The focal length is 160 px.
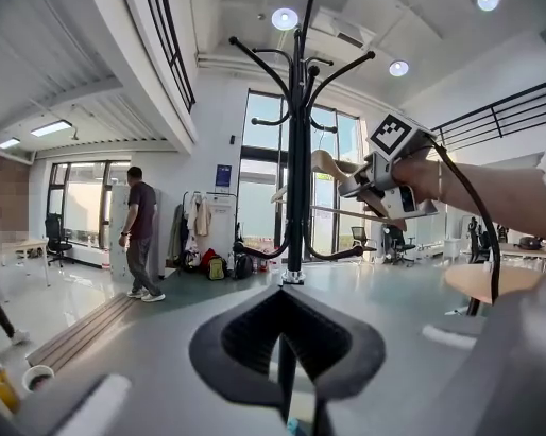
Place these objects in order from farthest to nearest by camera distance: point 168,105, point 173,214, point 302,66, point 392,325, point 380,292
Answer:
point 173,214 > point 380,292 > point 168,105 > point 392,325 > point 302,66

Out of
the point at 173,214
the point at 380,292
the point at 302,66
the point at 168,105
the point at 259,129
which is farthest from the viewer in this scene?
the point at 259,129

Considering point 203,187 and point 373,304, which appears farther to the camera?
point 203,187

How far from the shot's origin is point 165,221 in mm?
2753

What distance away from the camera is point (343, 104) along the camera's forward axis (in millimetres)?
3593

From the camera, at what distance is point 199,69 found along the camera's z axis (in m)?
2.715

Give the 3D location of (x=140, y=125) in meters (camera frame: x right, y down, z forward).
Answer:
(-2.288, -1.527, 2.031)

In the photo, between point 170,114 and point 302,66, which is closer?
point 302,66

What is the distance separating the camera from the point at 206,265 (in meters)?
2.617

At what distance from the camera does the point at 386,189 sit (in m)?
0.201

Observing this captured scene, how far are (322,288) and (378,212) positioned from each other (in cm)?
247.7

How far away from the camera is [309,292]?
2.241 m

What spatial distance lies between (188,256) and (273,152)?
277.0 cm

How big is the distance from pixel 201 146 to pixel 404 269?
5115mm

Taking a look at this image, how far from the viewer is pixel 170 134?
2.017m

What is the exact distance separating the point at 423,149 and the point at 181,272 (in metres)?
3.285

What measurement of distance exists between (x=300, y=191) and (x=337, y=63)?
5.260 metres

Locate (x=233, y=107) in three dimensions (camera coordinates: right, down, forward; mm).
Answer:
(-910, -2446, 3040)

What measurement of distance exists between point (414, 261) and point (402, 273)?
5.161 ft

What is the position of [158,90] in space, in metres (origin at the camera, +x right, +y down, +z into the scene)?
(-1.317, -1.409, 1.267)

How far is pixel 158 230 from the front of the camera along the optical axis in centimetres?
270.2

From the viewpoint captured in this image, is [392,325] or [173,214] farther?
[173,214]

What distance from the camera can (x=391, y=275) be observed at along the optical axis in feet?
8.877
